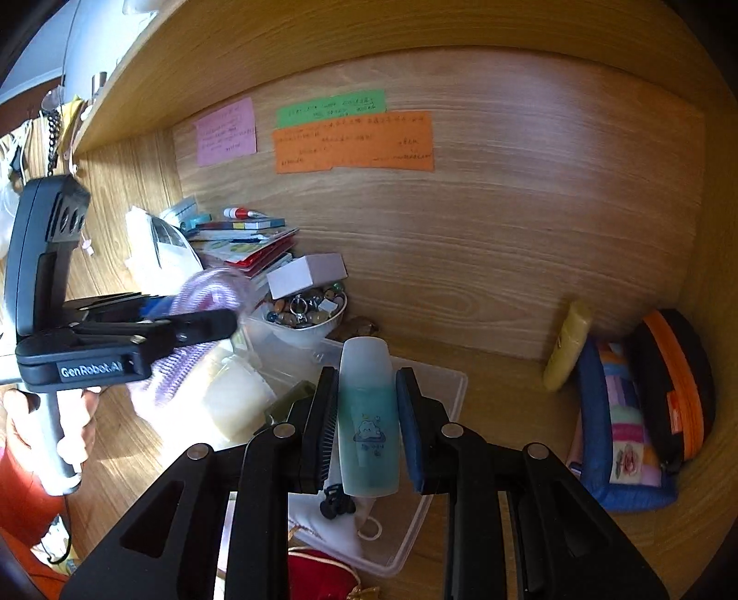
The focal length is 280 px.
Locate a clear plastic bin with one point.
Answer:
(443, 393)

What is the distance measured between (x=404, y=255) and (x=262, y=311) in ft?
0.622

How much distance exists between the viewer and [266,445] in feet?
0.218

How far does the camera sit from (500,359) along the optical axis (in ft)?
1.055

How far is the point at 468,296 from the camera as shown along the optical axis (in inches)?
12.45

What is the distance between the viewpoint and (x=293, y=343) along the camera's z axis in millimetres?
341

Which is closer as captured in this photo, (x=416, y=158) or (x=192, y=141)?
(x=416, y=158)

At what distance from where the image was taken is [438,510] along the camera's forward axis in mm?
182

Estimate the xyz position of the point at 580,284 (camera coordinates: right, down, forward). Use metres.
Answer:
(0.233, -0.025, 0.244)

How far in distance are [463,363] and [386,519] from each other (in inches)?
8.01

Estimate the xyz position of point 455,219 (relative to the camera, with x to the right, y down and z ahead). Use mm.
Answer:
(95, -93, 279)

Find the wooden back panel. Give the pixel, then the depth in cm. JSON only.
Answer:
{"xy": [508, 222], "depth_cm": 25.5}

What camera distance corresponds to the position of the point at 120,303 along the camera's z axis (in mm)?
147

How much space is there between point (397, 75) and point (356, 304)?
0.958 feet

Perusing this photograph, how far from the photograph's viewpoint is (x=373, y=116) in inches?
9.97

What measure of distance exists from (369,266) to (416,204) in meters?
0.102

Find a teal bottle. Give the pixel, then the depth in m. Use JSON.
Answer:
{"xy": [369, 416], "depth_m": 0.097}

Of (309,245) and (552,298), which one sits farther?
(309,245)

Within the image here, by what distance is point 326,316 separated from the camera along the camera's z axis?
0.328 metres

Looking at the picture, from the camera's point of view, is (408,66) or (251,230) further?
(251,230)
